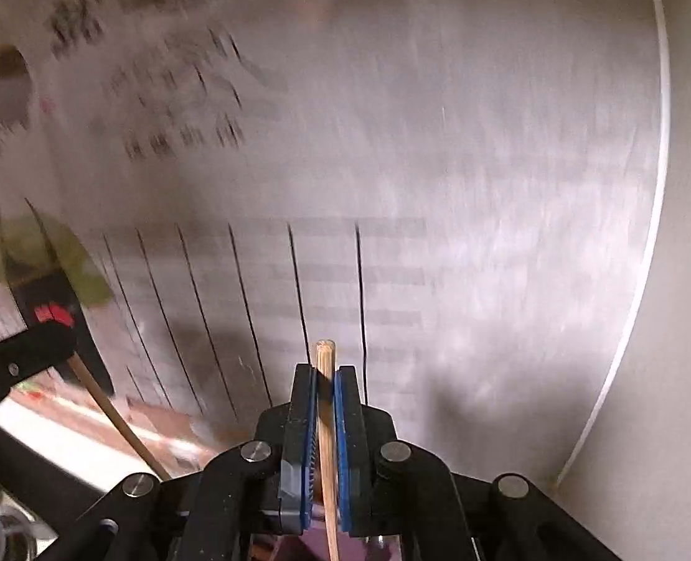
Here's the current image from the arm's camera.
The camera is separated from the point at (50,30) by 7.2 inches.
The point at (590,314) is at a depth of 8.2 inches.
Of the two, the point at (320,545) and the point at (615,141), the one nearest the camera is the point at (615,141).
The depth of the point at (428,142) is 7.3 inches.
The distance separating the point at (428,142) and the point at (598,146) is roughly 3.8 inches.
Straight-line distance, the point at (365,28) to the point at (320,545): 14.1 inches.
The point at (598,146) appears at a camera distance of 6.4 inches.
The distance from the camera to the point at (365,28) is 6.4 inches.
